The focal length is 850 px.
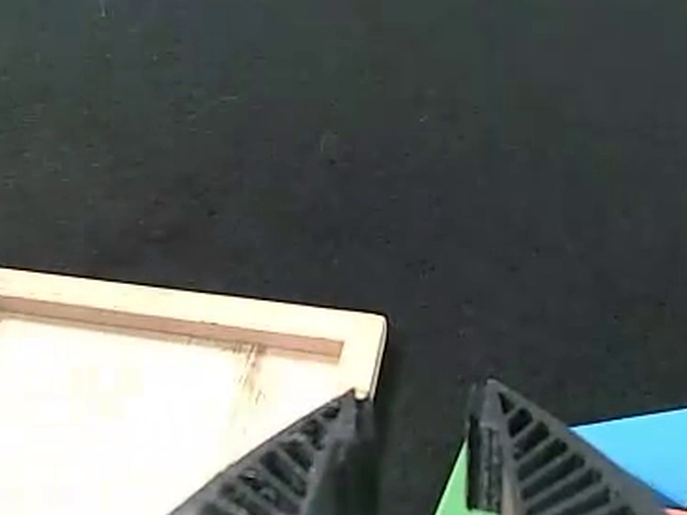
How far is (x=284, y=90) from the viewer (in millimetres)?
320

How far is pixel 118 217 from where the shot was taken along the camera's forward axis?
280 mm

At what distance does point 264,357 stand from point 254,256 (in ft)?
0.133

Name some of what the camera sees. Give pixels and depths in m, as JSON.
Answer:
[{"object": "blue triangle", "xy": [658, 446], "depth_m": 0.208}]

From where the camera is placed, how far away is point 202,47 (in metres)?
0.340

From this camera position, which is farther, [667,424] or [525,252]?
[525,252]

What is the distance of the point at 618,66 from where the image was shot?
31.8 cm

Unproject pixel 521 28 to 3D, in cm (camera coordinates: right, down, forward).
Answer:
(7.2, -9.3, 33.8)

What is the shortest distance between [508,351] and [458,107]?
0.109 m

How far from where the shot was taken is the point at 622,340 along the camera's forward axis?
0.235m

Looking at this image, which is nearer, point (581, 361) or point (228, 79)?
point (581, 361)

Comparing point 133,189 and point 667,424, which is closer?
point 667,424

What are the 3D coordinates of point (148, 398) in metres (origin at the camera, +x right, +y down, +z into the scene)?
(-0.051, 0.037, 0.230)

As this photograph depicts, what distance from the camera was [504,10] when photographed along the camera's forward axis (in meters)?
0.347

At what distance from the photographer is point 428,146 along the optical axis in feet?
0.967

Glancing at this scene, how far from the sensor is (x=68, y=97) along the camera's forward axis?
1.060 ft

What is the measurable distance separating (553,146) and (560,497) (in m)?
0.205

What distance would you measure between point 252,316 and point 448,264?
0.062 m
